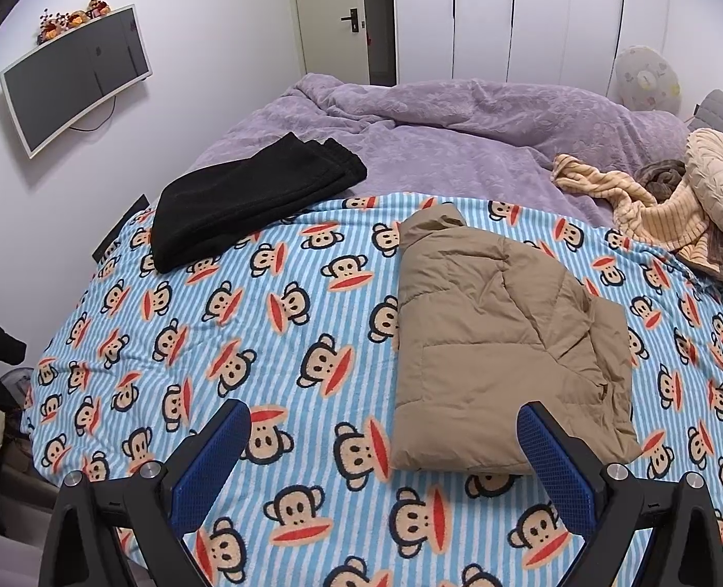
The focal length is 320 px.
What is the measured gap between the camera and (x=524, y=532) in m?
0.24

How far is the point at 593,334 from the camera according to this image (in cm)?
32.0

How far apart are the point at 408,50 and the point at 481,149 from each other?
1.57 metres

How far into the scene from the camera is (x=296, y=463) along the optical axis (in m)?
0.33

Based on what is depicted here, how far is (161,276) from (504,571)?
715 mm

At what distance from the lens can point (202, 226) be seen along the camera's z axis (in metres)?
0.53

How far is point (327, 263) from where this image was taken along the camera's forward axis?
519 millimetres

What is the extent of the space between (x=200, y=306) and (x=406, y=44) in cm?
214.1

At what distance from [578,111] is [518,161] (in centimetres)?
26.4

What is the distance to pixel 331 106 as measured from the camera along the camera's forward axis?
3.032 ft

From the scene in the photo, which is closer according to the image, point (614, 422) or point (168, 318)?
point (614, 422)

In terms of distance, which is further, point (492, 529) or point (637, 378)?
point (637, 378)

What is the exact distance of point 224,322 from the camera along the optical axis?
467 mm

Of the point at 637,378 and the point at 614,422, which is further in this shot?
the point at 637,378

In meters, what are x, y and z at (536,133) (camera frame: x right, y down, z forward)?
(0.496, -0.472, 0.738)

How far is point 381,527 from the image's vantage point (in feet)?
0.91

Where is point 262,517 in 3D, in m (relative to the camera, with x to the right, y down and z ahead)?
(-0.117, 0.251, 0.285)
